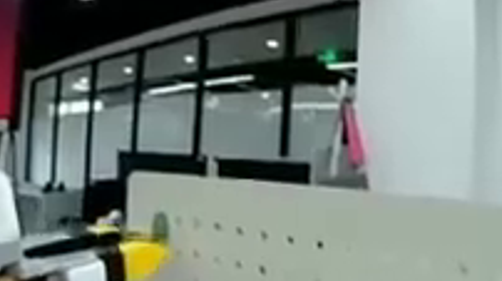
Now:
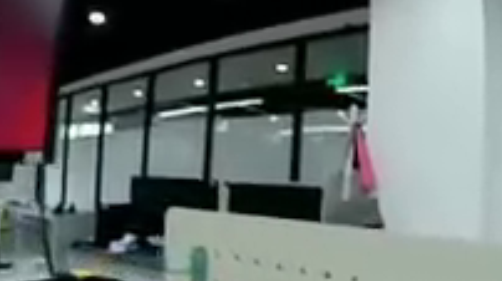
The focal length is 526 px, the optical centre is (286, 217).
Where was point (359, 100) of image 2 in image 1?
[348, 76]
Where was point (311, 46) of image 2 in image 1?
[302, 21]
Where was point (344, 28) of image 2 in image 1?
[334, 3]
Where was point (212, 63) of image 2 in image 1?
[201, 39]
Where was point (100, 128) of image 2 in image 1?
[90, 105]
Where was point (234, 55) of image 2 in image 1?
[224, 31]
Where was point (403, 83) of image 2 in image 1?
[393, 57]
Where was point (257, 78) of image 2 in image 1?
[247, 54]
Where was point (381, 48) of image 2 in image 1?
[371, 22]
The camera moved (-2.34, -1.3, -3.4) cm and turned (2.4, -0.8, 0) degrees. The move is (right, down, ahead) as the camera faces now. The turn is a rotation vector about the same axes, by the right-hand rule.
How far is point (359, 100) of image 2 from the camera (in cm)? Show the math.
Same point in image 1: (348, 76)
Lens distortion: too large to triangulate
Depth ≈ 382.0 cm
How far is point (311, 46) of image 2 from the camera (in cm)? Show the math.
Same point in image 1: (302, 21)
Lens distortion: too large to triangulate
Depth ≈ 412.7 cm
